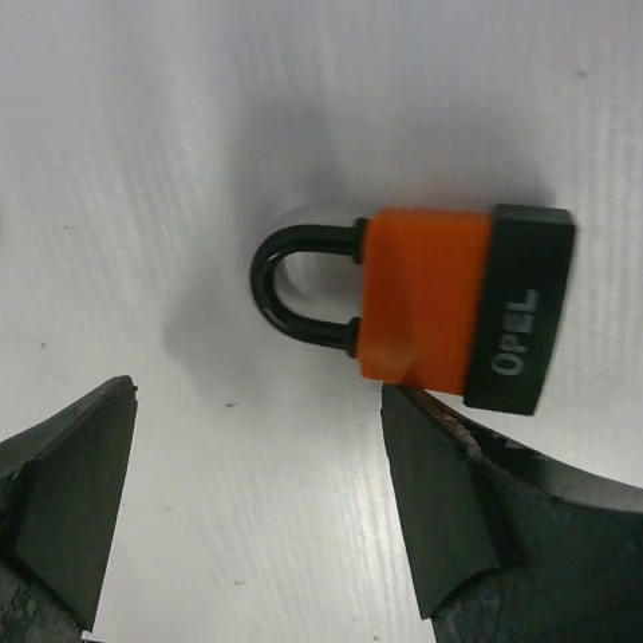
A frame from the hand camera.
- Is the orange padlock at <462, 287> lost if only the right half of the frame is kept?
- No
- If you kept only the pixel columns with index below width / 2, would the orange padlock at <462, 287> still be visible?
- No
